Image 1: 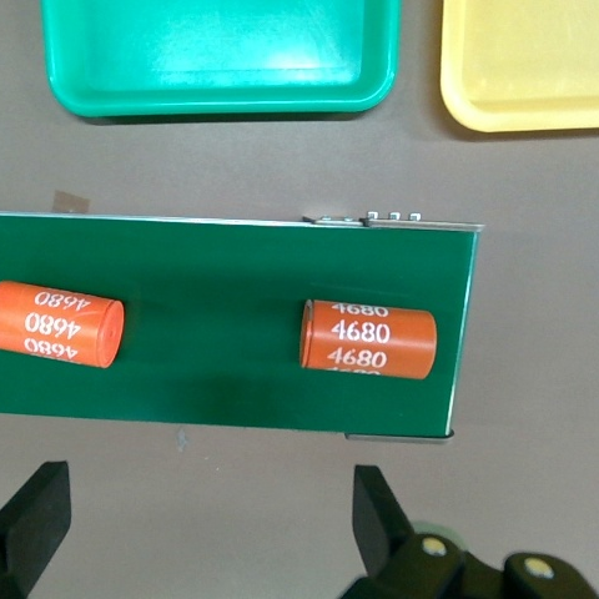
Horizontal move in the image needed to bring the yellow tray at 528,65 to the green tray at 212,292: left.
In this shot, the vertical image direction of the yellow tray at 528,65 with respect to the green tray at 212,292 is up.
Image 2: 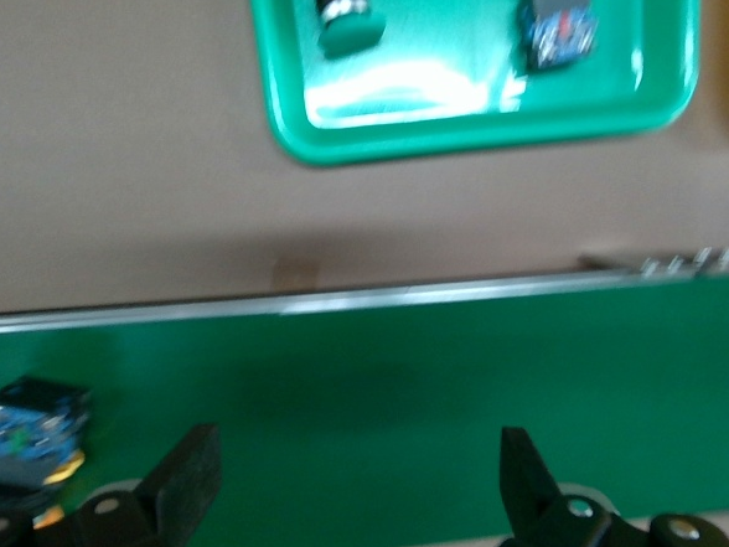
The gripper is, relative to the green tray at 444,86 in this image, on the left.
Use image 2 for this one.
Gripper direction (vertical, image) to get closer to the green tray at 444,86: up.
